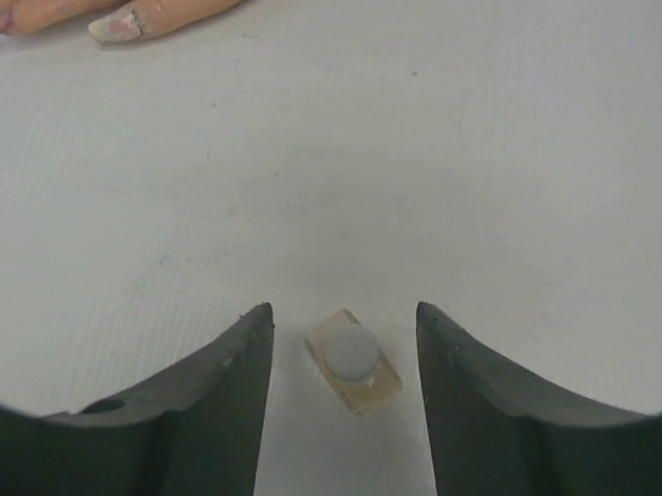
farther target (the surface at (100, 79), the small beige bottle located at (353, 359)) = surface at (100, 79)
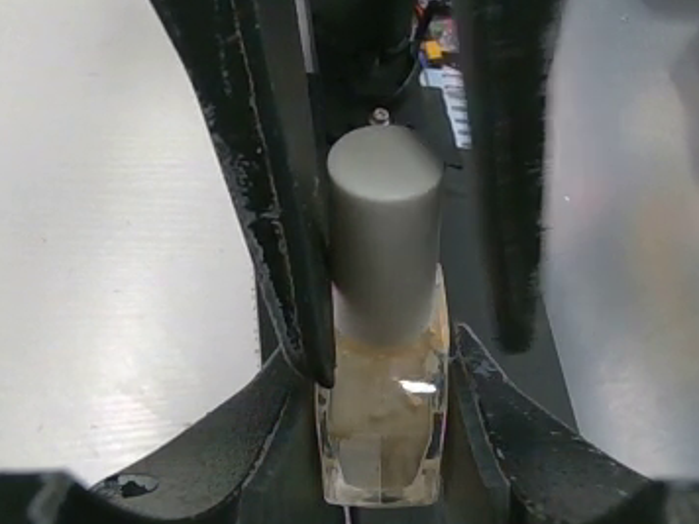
farther target (the surface at (118, 297), the grey cap located at (385, 228)) = surface at (118, 297)
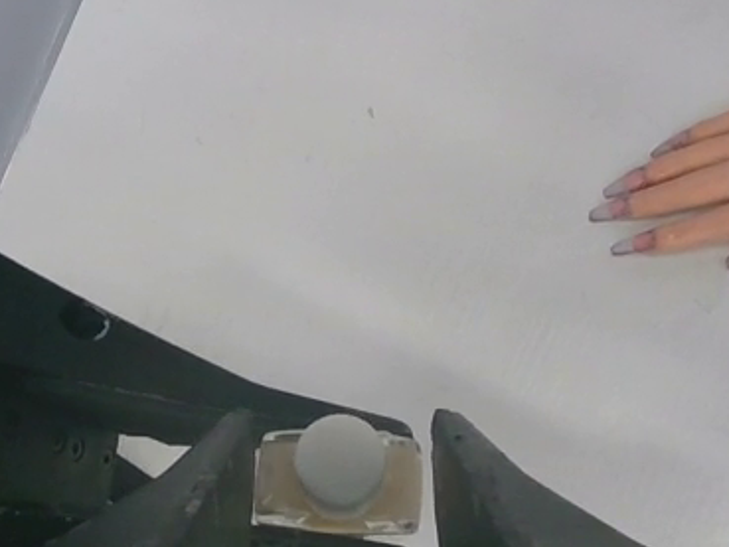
farther target (the white table located at (407, 93), the nails located at (627, 212)) = white table
